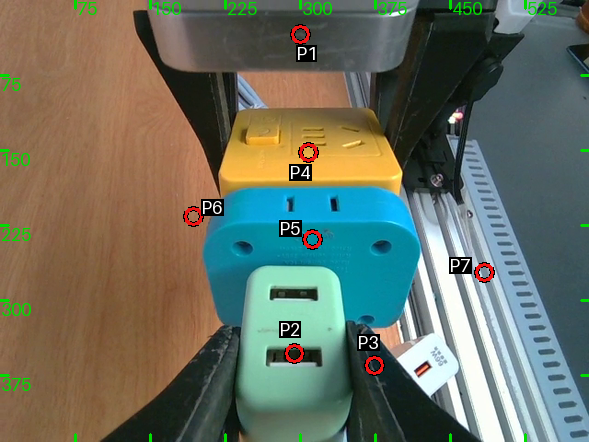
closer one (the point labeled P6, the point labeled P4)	The point labeled P4
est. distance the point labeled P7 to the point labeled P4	31.6 cm
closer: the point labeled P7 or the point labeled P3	The point labeled P3
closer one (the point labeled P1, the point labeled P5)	The point labeled P1
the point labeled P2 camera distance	8.5 cm
